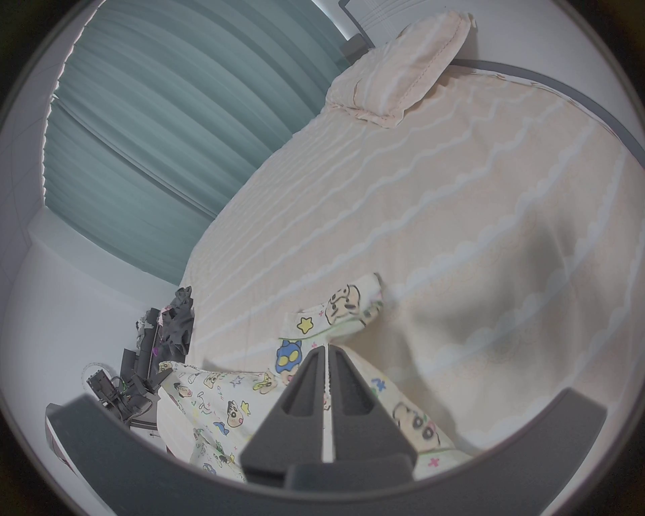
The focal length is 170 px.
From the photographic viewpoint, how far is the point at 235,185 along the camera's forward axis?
1301mm

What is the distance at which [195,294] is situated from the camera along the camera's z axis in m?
0.670

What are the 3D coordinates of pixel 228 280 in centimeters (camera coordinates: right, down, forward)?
(-27.0, 6.5, 46.5)

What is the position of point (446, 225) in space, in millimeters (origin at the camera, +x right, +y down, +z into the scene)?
(133, -34, 160)

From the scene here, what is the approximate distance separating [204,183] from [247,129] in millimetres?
580

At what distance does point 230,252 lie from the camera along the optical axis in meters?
0.567

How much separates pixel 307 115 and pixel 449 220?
4.241 ft

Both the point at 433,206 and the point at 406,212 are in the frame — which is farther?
the point at 406,212

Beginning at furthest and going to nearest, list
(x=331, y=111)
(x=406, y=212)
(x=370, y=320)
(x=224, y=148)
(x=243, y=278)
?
1. (x=224, y=148)
2. (x=331, y=111)
3. (x=243, y=278)
4. (x=406, y=212)
5. (x=370, y=320)

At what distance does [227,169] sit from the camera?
1186 mm

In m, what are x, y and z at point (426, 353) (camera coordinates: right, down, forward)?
(0.090, 0.082, 0.125)

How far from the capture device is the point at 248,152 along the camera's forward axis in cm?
112.4

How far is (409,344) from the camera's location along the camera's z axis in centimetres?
13.8

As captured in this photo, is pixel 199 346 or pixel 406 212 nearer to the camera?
pixel 406 212

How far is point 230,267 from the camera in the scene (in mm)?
502

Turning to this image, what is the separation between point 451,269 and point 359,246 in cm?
11.5

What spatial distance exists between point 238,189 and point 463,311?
1600mm

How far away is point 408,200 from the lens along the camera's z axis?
0.669ft

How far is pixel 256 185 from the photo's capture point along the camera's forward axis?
794 millimetres

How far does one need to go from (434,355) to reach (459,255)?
0.313ft

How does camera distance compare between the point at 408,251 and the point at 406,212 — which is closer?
the point at 408,251

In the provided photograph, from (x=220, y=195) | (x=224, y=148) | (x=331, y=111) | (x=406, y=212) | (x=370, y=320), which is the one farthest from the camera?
(x=220, y=195)

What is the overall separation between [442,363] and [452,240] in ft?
0.384
